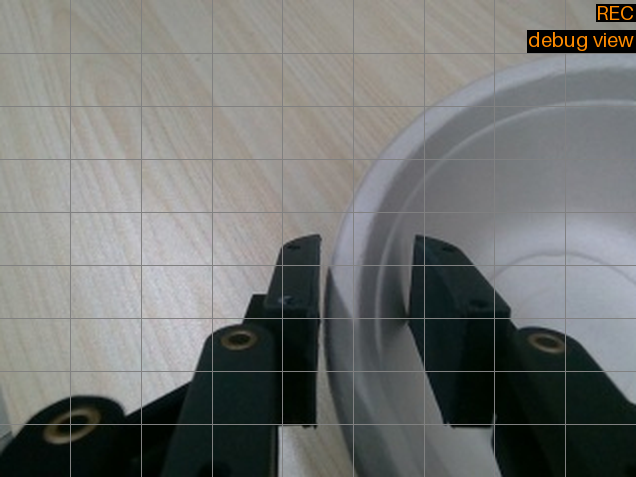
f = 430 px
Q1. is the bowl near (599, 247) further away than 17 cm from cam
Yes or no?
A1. No

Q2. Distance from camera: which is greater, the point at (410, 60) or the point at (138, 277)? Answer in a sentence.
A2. Between the point at (410, 60) and the point at (138, 277), the object deeper in the scene is the point at (410, 60).

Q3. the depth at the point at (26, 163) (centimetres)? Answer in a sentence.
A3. Looking through the camera, the point at (26, 163) is about 16.5 cm away.

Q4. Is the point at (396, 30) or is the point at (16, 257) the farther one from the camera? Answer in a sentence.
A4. In terms of distance to the camera, between the point at (396, 30) and the point at (16, 257) the larger belongs to the point at (396, 30).

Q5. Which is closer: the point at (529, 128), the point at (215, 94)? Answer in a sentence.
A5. In this photo, of the point at (529, 128) and the point at (215, 94), the one closer to the camera is the point at (529, 128).

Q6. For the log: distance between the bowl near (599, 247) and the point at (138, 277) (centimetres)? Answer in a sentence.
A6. The distance separating the bowl near (599, 247) and the point at (138, 277) is roughly 14.9 cm.

